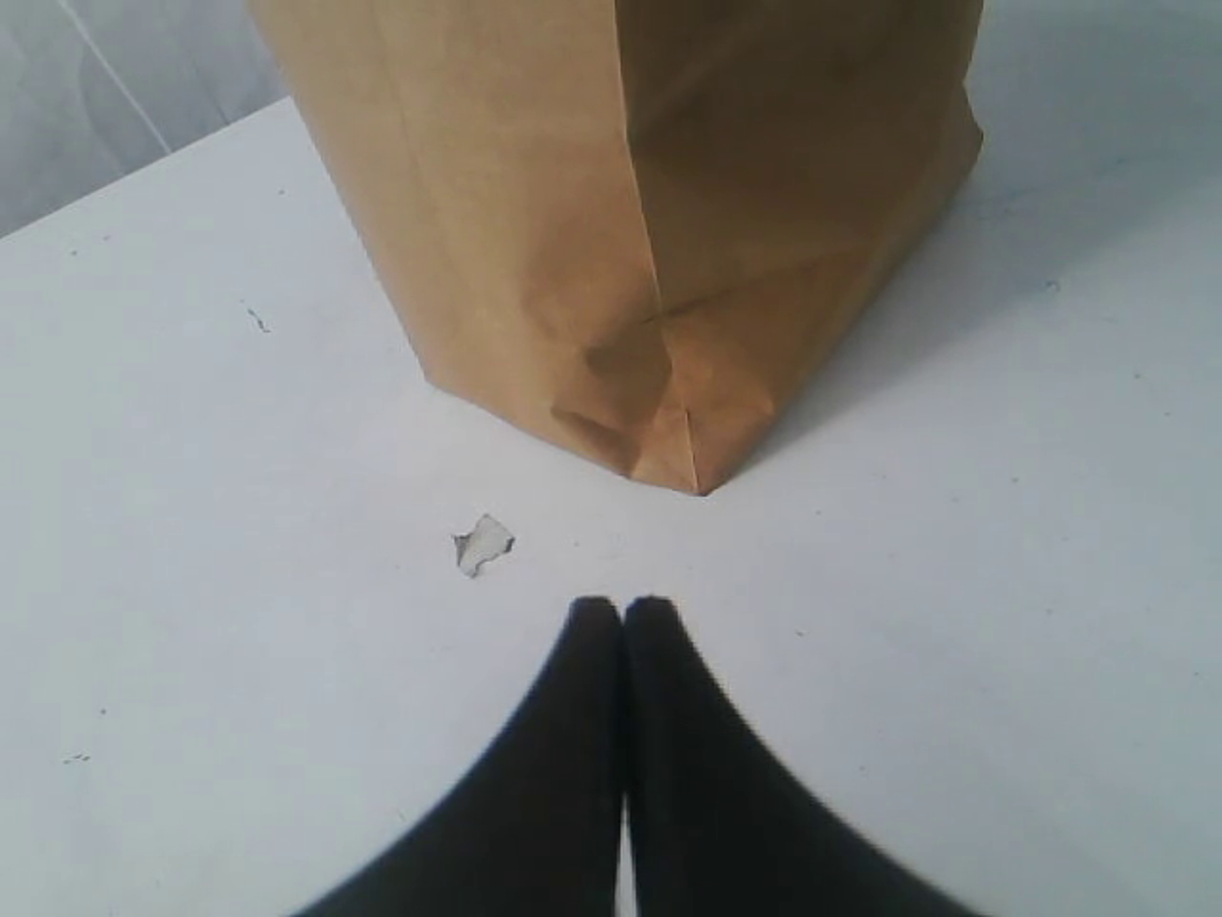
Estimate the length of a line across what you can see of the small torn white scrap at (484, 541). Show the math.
Actual span ~ 2.0 cm
Opposite edges: (456, 563), (503, 527)
Span in the image = sqrt((503 - 456)**2 + (563 - 527)**2) = 59 px
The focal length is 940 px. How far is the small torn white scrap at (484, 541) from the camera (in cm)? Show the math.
Distance from the camera = focal length * actual span / span in the image = 940 * 2.0 / 59 = 31.9 cm
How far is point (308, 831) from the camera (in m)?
0.26
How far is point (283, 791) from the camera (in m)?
0.27
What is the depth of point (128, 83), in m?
0.70
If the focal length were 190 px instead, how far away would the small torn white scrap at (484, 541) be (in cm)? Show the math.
Distance from the camera = focal length * actual span / span in the image = 190 * 2.0 / 59 = 6.4 cm
